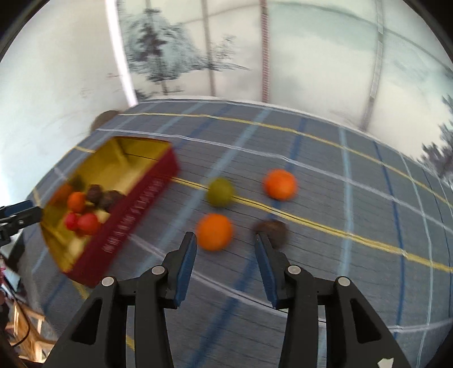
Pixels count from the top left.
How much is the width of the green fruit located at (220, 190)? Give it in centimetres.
3.1 centimetres

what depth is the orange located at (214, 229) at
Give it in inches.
6.6 inches

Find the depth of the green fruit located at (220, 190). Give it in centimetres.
20.1 centimetres

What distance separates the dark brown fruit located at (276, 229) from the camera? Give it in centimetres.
16.7 centimetres

